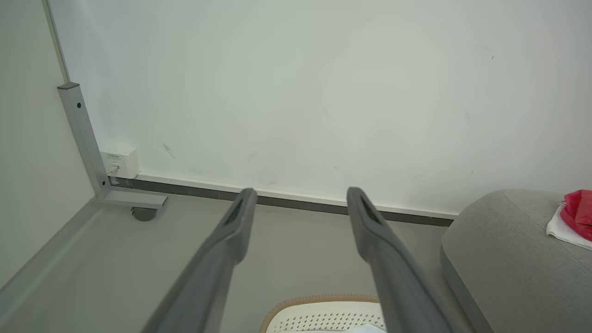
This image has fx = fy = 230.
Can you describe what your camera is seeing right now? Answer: My two gripper fingers reach over a grey floor towards a white wall, with a cream basket with small holes below, a grey upholstered piece on the right and a metal-framed panel on a caster on the left.
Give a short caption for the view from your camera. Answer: Gripper above a basket near a white wall
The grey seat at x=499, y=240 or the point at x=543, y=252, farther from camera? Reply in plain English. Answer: The grey seat at x=499, y=240, by depth.
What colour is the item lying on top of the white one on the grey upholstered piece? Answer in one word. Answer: Red
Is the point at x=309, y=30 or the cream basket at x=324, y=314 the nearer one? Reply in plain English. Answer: The cream basket at x=324, y=314 is closest.
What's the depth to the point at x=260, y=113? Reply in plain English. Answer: 65.4 centimetres from the camera.
